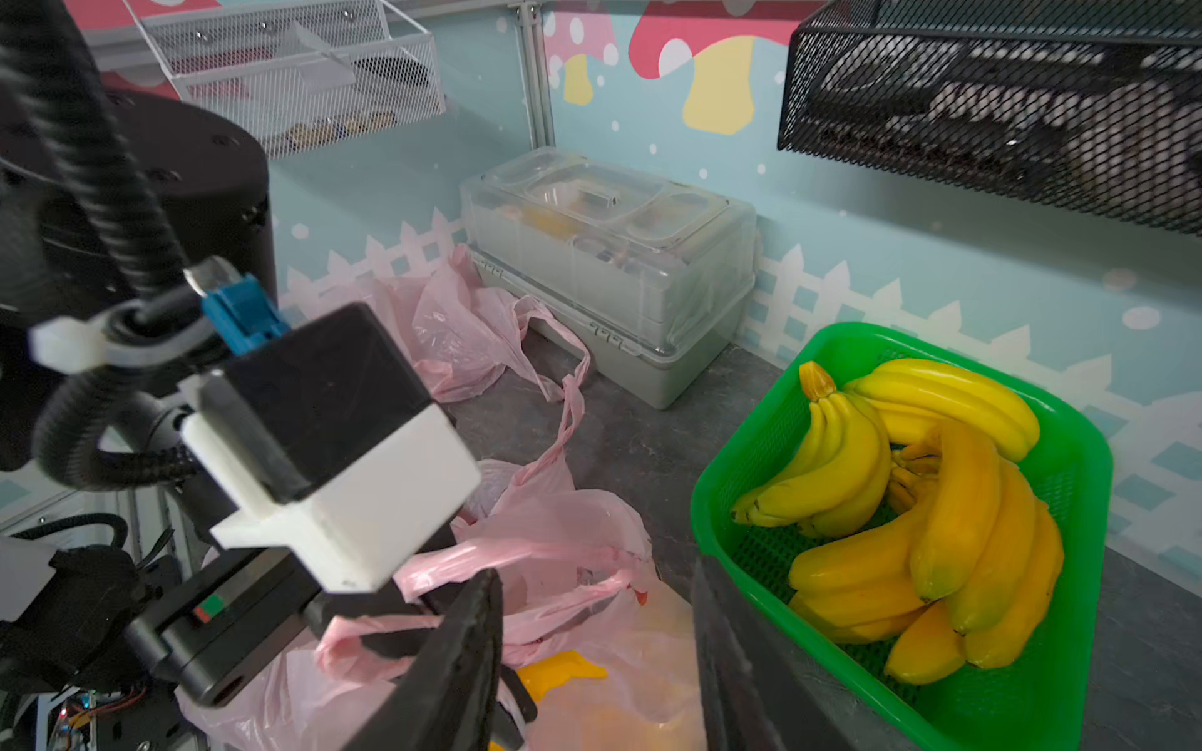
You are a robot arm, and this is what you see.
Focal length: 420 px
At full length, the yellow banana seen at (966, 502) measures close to 5.7 inches.
